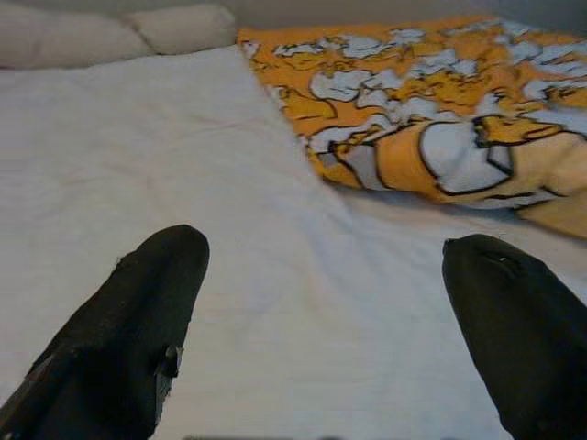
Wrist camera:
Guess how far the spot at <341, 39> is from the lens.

Depth: 1052 millimeters.

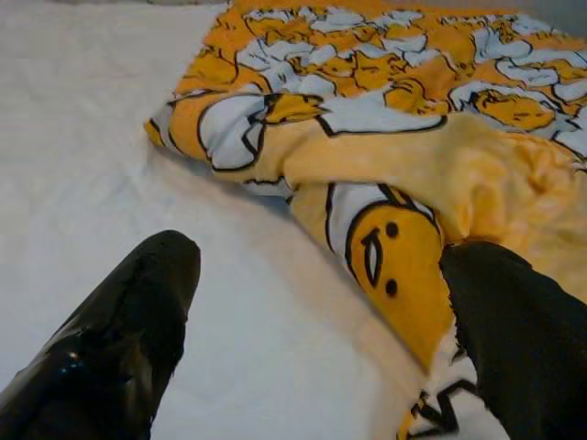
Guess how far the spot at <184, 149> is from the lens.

Depth: 398 millimeters.

